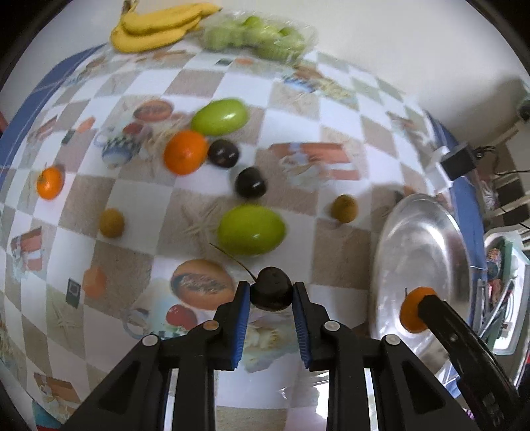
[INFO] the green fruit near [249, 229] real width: 5 centimeters
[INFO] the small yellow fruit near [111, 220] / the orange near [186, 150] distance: 8 centimeters
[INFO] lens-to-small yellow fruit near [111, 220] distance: 13 centimeters
